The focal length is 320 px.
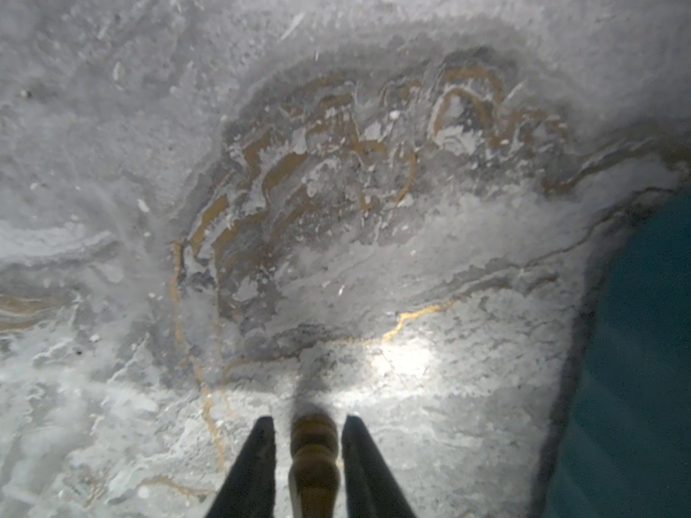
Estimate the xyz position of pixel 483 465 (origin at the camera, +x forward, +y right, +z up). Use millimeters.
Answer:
(122, 48, -69)

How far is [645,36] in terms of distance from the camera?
8.9cm

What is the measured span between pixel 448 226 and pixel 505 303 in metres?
0.030

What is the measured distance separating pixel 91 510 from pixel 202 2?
16.2 cm

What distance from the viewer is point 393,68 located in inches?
3.30

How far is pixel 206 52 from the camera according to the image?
77 mm

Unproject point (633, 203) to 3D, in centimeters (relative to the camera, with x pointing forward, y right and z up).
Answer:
(10.1, 8.0, 1.5)

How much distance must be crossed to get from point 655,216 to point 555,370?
5.0 cm

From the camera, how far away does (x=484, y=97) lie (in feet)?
0.290

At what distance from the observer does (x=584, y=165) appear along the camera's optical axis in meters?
0.096

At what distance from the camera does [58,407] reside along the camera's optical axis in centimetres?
9.9

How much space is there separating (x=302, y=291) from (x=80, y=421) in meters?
0.088

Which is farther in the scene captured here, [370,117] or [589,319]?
[589,319]

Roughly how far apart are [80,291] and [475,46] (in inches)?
5.02

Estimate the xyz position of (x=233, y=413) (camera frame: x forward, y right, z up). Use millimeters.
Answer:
(106, -39, -49)

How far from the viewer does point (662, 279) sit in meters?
0.086

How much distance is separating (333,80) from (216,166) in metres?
0.038

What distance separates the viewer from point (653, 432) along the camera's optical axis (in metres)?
0.082

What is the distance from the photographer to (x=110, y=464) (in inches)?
4.22
